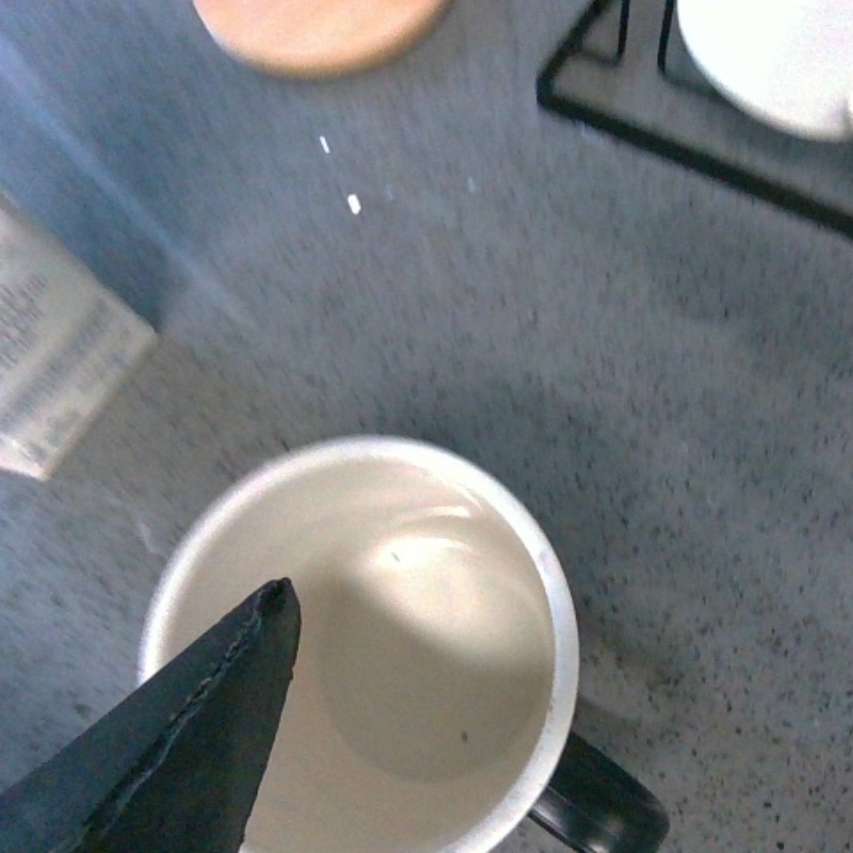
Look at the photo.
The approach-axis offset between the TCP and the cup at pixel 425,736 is 7.1cm.
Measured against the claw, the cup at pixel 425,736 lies left.
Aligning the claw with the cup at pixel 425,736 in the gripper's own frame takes 3.3cm left and 12.6cm down.
